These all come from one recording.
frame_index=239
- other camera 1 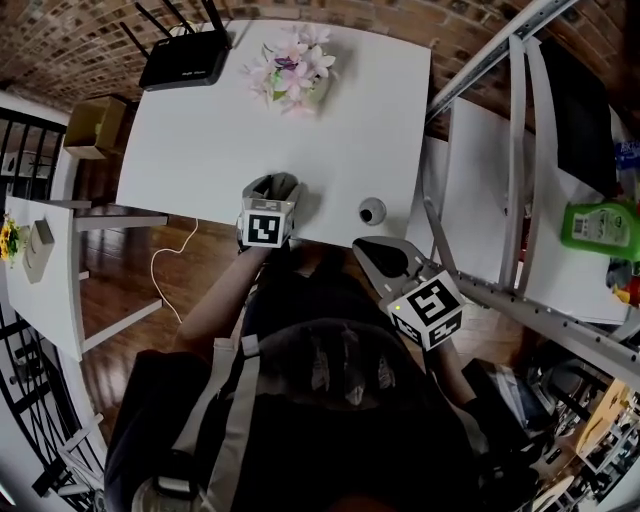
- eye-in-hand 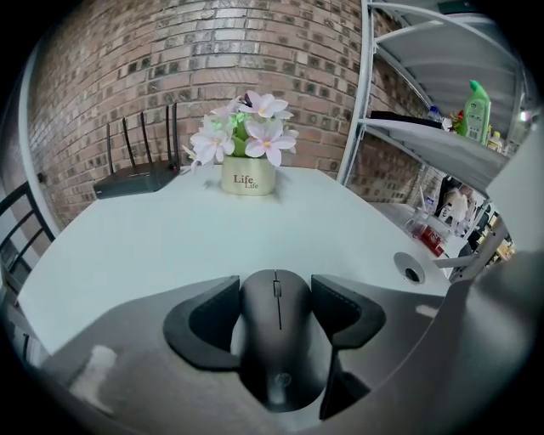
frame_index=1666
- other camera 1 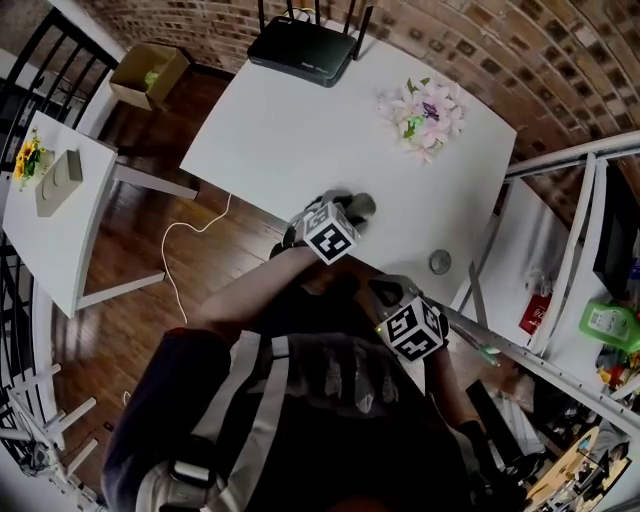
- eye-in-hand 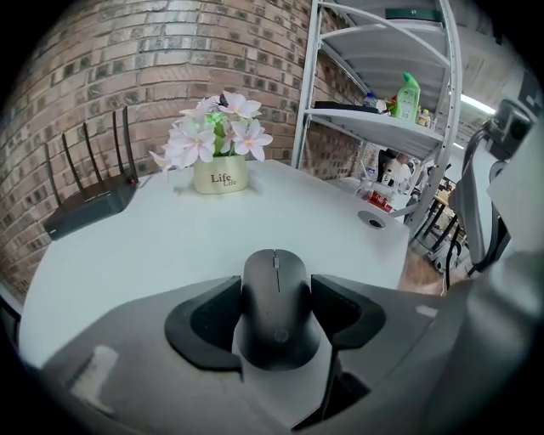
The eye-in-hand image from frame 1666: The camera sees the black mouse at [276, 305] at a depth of 78 millimetres.
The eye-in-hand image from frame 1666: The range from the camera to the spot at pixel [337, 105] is 422 millimetres.
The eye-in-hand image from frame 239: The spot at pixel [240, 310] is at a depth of 83 millimetres.
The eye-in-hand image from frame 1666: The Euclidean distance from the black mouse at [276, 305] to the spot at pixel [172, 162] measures 240 millimetres.
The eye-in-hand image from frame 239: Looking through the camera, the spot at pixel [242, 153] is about 222 millimetres away.
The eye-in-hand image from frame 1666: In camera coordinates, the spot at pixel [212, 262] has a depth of 131 millimetres.
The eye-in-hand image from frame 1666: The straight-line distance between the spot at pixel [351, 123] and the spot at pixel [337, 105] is 117 millimetres.
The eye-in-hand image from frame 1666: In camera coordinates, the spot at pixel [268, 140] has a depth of 192 millimetres.
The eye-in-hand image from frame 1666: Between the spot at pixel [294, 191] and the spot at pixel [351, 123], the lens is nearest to the spot at pixel [294, 191].
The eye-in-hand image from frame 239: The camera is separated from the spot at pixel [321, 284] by 75 millimetres.
